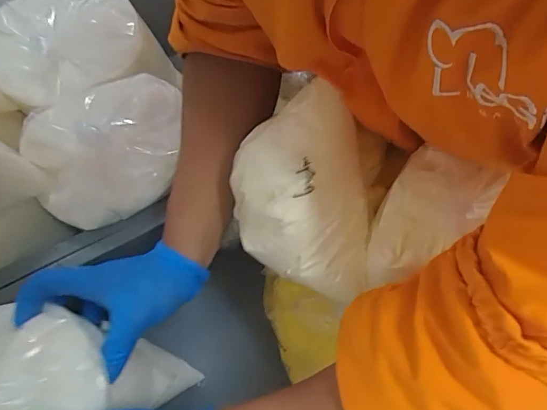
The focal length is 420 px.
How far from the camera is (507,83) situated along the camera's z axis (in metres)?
0.177

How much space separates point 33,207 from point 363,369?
41.1 centimetres

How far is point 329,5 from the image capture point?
9.69 inches

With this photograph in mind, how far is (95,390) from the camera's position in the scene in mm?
359

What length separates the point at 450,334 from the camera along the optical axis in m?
0.220

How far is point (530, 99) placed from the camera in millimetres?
174

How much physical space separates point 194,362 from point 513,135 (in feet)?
1.586

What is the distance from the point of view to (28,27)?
22.11 inches

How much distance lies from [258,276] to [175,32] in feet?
1.205

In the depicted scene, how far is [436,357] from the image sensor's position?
225mm

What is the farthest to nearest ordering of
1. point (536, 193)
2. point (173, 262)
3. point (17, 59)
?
point (17, 59)
point (173, 262)
point (536, 193)

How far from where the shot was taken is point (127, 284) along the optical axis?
40.8cm

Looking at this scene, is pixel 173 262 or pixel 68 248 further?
pixel 68 248

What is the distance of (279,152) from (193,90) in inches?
5.51

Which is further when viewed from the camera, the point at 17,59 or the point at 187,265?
the point at 17,59

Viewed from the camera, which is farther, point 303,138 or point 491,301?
point 303,138

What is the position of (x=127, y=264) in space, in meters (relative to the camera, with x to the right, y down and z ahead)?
(-0.133, 0.057, 0.413)

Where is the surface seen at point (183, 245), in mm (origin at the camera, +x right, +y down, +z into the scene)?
(-81, 39, 409)

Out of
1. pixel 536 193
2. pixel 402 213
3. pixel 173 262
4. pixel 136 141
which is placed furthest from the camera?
pixel 136 141

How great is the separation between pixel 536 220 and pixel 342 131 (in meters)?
0.196

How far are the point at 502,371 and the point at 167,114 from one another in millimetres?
420

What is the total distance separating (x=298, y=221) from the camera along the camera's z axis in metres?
0.343

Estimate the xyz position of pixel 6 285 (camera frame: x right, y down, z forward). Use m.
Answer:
(-0.285, 0.090, 0.499)
